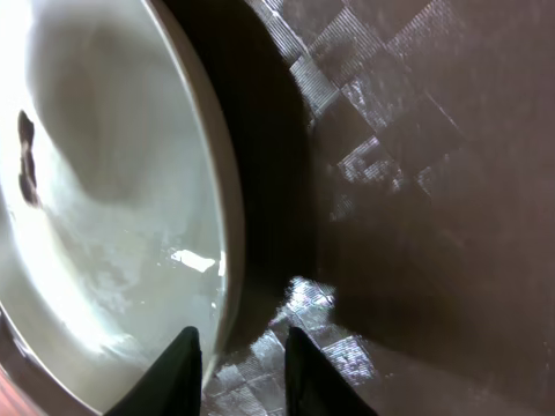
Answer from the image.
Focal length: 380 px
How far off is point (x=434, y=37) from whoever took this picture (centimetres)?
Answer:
8 centimetres.
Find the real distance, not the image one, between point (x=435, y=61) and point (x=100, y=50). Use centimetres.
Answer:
10 centimetres.
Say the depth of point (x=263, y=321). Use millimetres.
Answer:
116 millimetres.
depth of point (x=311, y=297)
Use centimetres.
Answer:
11 centimetres.
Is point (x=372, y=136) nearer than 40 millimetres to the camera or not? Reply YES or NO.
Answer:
NO.
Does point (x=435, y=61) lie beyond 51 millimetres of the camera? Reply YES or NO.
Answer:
YES.
